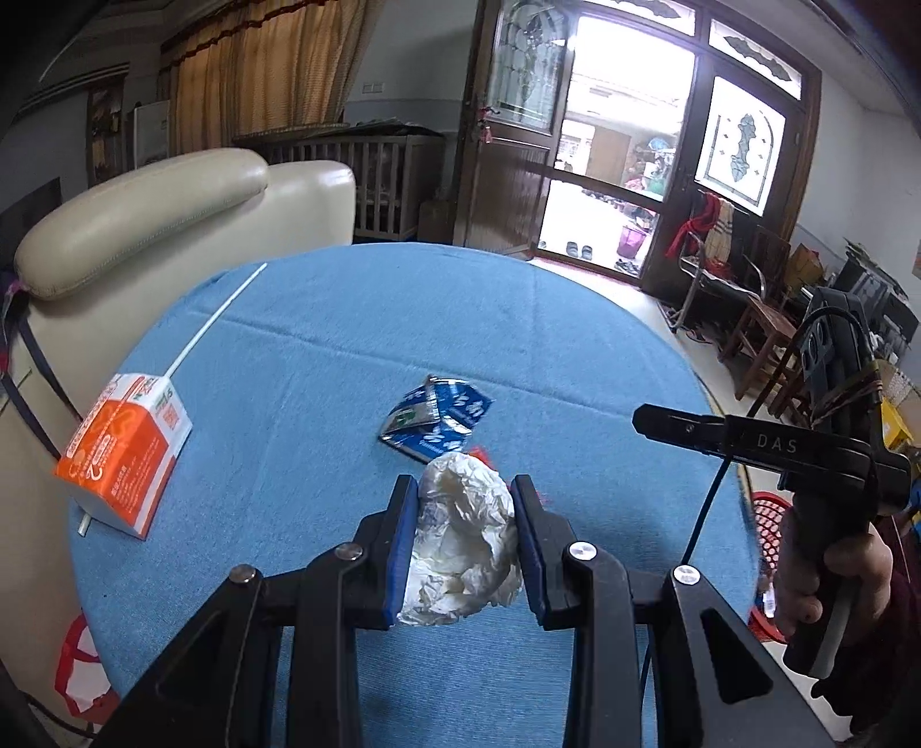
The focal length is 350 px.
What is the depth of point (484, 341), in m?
0.46
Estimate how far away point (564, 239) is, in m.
2.85
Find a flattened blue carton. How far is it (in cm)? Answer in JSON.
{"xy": [438, 418], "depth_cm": 31.2}
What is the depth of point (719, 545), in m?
0.25
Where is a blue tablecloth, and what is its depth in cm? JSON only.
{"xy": [346, 323], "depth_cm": 45.3}
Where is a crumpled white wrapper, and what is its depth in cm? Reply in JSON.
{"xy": [467, 541], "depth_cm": 9.8}
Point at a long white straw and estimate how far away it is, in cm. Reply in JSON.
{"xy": [213, 319], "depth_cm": 42.9}
